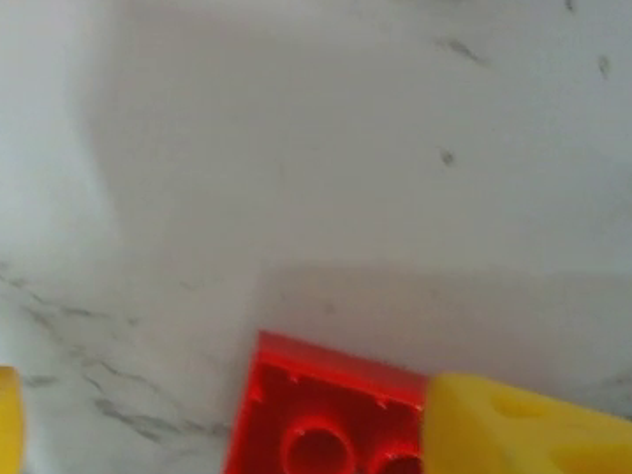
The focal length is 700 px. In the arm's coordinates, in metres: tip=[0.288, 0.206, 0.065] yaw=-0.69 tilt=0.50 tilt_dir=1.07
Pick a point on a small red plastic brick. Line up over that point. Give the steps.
Small red plastic brick: at (337, 451)
Spot straight below the gripper: (250, 326)
Offset right in the picture ≈ 0.017 m
Offset up in the picture ≈ -0.019 m
Picture right, in the arm's axes = (cos(yaw), sin(yaw)) = (cos(-0.69), sin(-0.69)) = (0.771, -0.637)
Picture up, in the arm's axes = (-sin(yaw), cos(yaw)) = (0.637, 0.771)
Move = offset right * picture right + offset up * picture up = 0.017 * (0.771, -0.637) + (-0.019) * (0.637, 0.771) = (0.001, -0.025) m
Target = tip + move = (0.288, 0.206) + (0.001, -0.025) = (0.289, 0.181) m
Distance to move = sqrt(0.001^2 + (-0.025)^2) = 0.025 m
Lined up before the move (within 0.02 m)? 0.025 >= 0.02, so no
